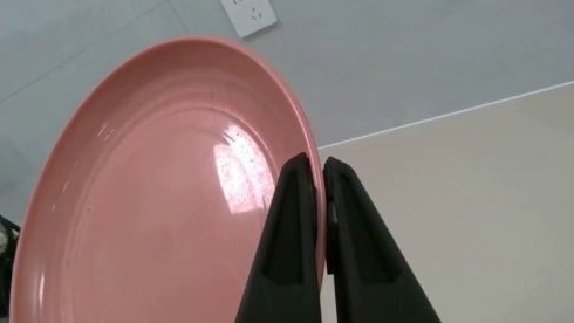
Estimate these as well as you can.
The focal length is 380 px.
what's the gap in depth from pixel (40,235) to pixel (436,259)
Round it. Say it as you would aloud. -> nine inches
I want to know how far pixel (505,107) is from the camera. Round it. Say it as you would aloud. -> twenty-three inches
Along the viewing direction, how far away is pixel (87,112)? Round it. Say it as you would aloud. -> seven inches
Could you tell me how far apart pixel (1,90) and pixel (87,112) really are? Round it. Say it as you would aloud. -> thirty-six inches
Distance of pixel (170,141) from camera < 10 inches? -> yep
What distance is pixel (1,90) from the camera at? Round it. Say it as you would aloud. -> thirty-five inches
What's the depth to pixel (315,62)? Round it. Say it as you would aloud. -> twenty-seven inches
